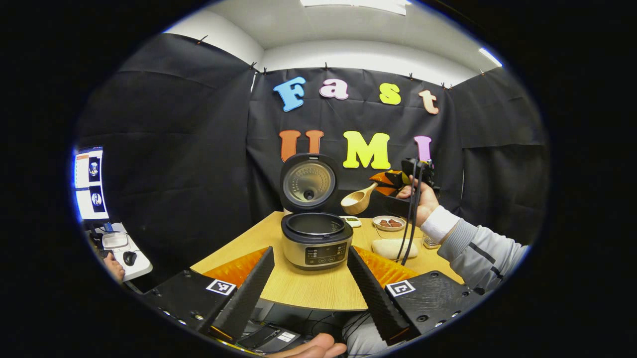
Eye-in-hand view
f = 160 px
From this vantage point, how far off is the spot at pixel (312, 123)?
approximately 1104 mm
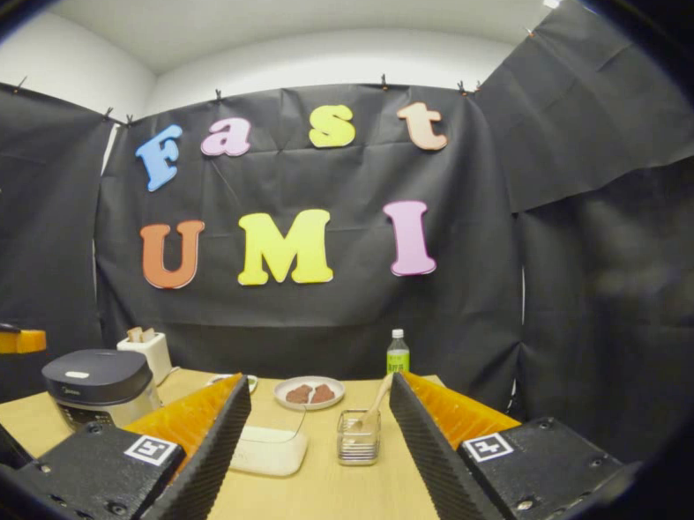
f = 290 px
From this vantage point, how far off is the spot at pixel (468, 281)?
approximately 1008 mm
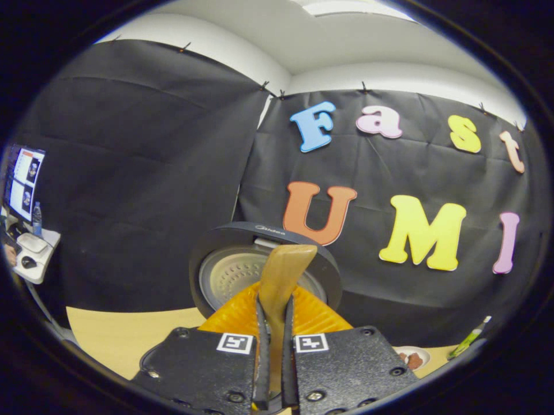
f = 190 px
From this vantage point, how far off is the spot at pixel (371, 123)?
approximately 750 mm
